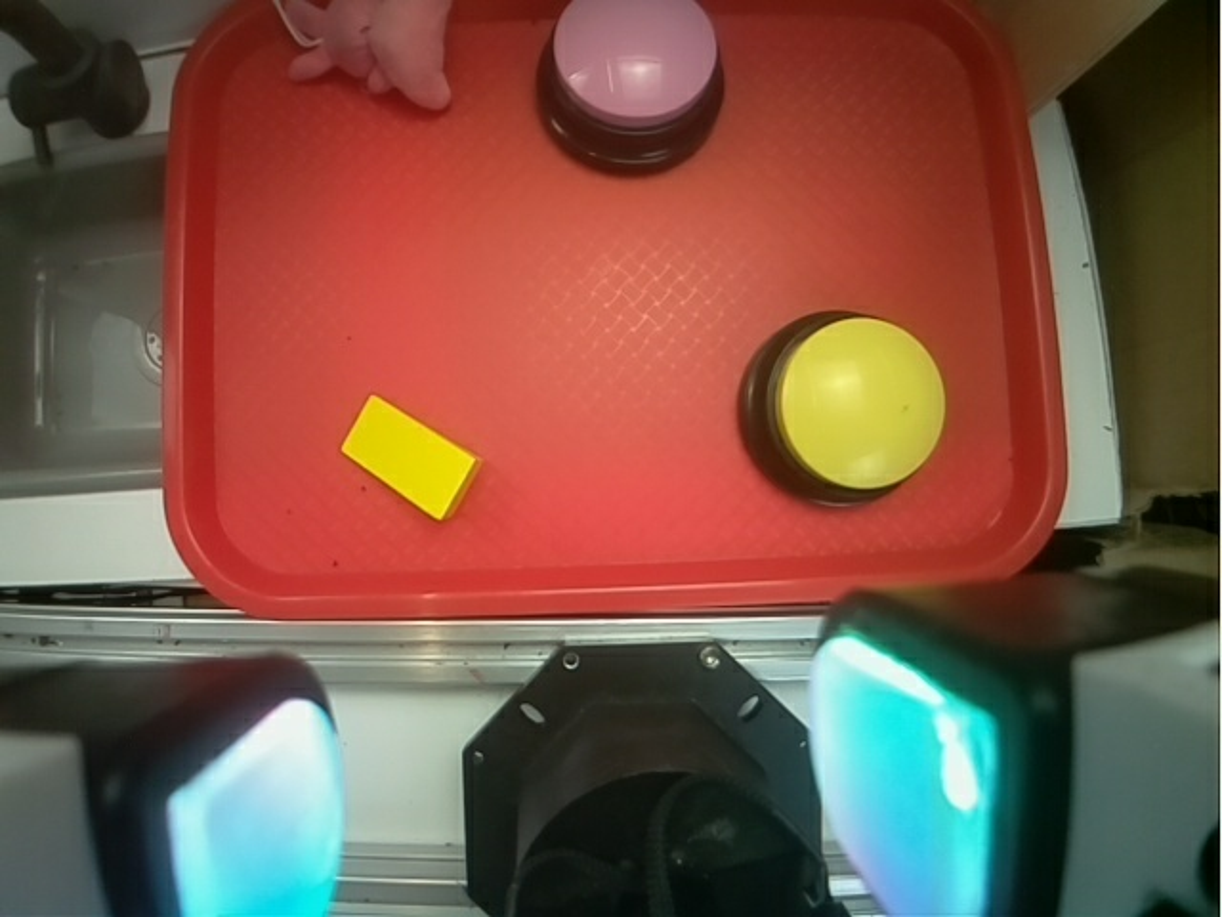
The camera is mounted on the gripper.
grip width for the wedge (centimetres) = 3.6
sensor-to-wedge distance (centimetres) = 31.9
